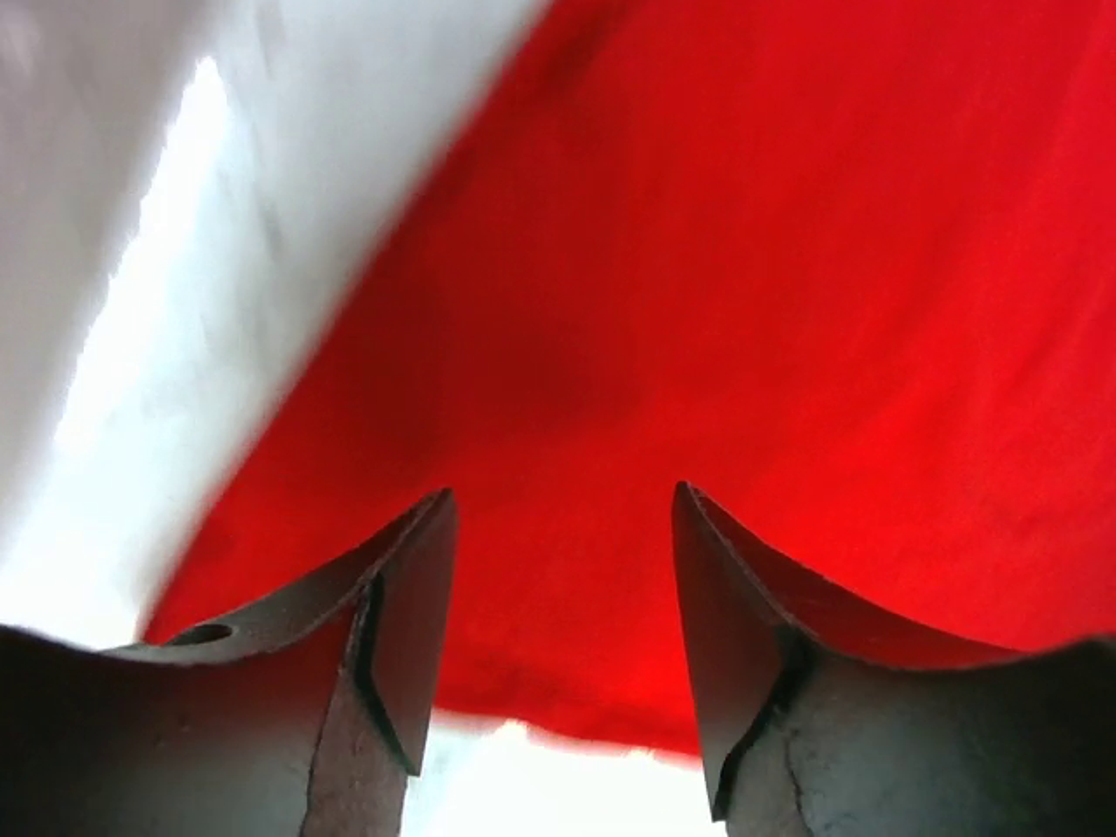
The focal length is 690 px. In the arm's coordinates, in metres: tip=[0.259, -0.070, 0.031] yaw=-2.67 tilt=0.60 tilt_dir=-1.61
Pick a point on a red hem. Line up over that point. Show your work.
Red hem: at (576, 700)
Where the gripper would land: (533, 467)
Gap right in the image ≈ 0.013 m
Gap up in the image ≈ -0.082 m
Image right, in the arm's axes = (cos(yaw), sin(yaw)) = (cos(-2.67), sin(-2.67)) = (-0.891, -0.454)
Image up, in the arm's axes = (-sin(yaw), cos(yaw)) = (0.454, -0.891)
Move = gap right × image right + gap up × image up = 0.013 × (-0.891, -0.454) + (-0.082) × (0.454, -0.891) = (-0.049, 0.067) m
Target = tip + move = (0.259, -0.070) + (-0.049, 0.067) = (0.210, -0.003) m
Length of the move = √((-0.049)² + 0.067²) = 0.083 m
Already lined up (within 0.02 m)? 0.083 ≥ 0.02, so no
